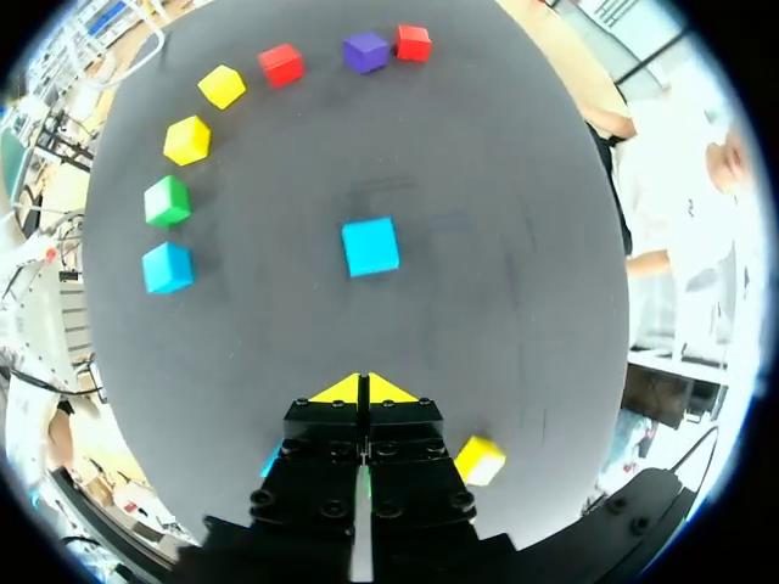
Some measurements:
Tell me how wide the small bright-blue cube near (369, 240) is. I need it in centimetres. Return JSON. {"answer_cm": 3.1}
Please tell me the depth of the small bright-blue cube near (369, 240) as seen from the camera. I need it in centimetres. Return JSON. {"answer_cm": 15.4}
